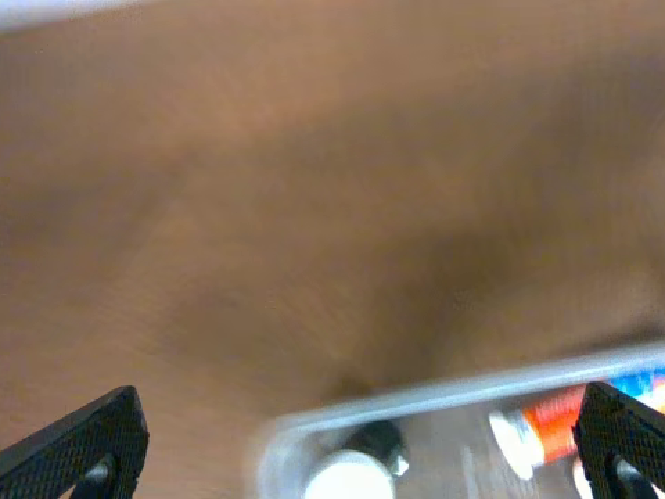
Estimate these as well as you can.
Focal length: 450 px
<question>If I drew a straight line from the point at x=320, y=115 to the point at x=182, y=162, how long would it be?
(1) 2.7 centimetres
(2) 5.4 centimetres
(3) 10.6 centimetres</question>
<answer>(3)</answer>
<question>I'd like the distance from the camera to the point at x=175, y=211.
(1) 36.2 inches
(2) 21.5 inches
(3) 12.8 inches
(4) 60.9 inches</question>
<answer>(3)</answer>
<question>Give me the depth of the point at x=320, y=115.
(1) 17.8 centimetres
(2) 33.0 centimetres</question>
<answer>(2)</answer>
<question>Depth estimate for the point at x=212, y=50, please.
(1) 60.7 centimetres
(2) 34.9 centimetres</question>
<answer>(2)</answer>
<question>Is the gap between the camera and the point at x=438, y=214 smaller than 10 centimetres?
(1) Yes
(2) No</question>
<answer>(2)</answer>
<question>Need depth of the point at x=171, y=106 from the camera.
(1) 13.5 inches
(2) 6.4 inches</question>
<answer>(1)</answer>
